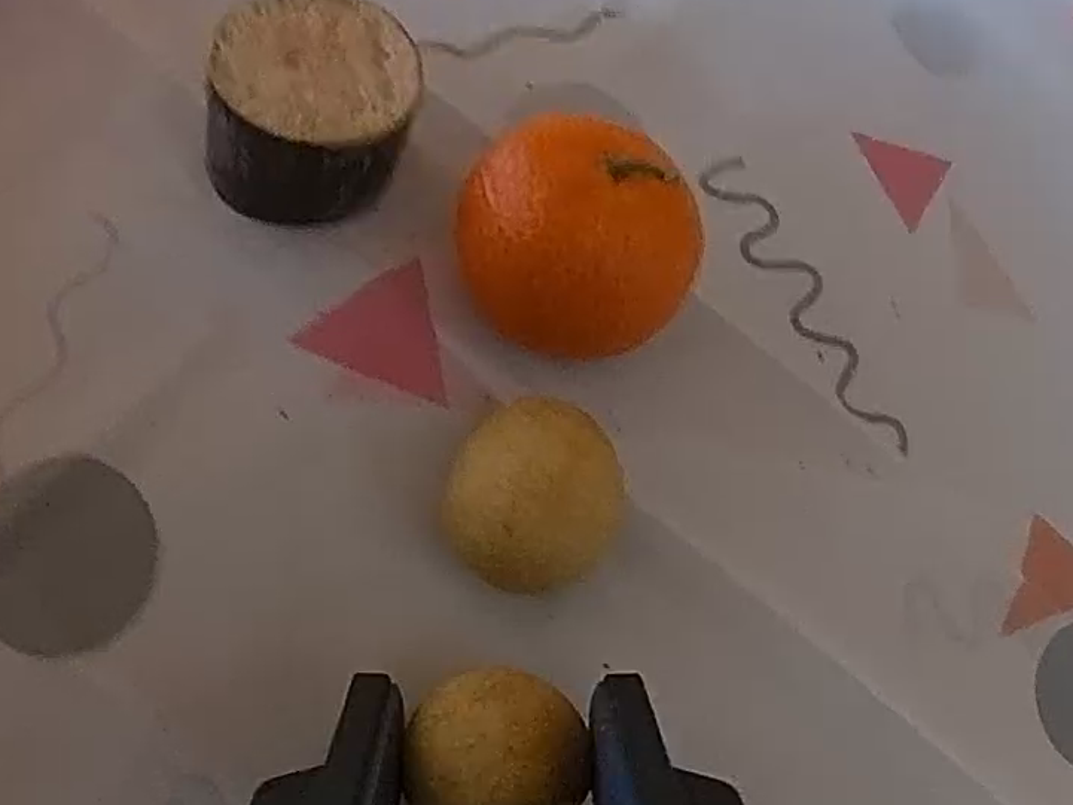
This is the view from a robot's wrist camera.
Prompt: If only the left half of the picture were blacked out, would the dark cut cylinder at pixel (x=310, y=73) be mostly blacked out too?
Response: yes

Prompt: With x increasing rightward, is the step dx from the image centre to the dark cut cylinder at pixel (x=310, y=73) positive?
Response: no

